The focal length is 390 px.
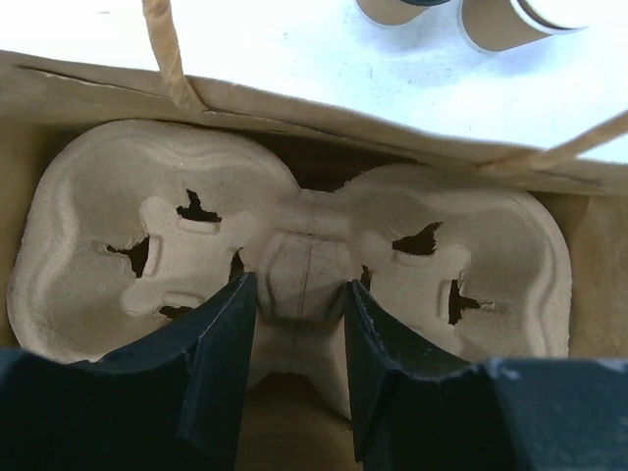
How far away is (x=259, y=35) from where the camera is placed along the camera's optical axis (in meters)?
0.32

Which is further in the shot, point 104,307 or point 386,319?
point 104,307

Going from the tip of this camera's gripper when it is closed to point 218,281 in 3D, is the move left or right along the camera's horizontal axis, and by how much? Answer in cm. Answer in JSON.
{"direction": "left", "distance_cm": 3.3}

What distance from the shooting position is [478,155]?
134mm

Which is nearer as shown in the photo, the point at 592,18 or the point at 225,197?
the point at 225,197

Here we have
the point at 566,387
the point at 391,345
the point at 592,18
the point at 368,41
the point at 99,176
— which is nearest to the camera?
the point at 566,387

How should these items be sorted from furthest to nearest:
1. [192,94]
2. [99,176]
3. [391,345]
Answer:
[99,176]
[192,94]
[391,345]

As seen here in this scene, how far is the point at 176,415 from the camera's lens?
0.06 m

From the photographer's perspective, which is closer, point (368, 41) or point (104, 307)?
point (104, 307)

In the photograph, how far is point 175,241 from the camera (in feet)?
0.51

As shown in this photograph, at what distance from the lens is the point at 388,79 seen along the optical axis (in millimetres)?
341

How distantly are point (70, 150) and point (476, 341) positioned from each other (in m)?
0.17

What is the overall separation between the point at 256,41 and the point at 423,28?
0.15m

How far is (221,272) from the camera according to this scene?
6.10 inches

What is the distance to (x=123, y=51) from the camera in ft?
1.03

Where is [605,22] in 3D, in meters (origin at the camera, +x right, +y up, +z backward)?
(0.270, 0.200, -0.352)

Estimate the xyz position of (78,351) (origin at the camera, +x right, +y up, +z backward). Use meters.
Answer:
(-0.086, -0.041, -0.141)

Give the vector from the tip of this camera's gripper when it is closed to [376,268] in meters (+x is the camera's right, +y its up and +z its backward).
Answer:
(0.033, 0.005, -0.017)

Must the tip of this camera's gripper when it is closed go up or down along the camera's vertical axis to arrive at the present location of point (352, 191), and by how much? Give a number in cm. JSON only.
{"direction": "up", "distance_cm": 3.4}

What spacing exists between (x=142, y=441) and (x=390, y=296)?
0.423 feet

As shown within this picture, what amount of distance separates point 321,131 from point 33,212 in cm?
10.4

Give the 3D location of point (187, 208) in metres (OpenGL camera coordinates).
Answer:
(-0.050, 0.013, -0.157)

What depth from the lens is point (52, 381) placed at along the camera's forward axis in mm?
38

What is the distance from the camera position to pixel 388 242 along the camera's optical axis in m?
0.16

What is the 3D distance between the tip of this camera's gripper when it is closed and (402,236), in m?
0.05

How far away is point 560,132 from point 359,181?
0.33 metres

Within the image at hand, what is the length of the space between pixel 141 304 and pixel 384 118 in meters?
0.27
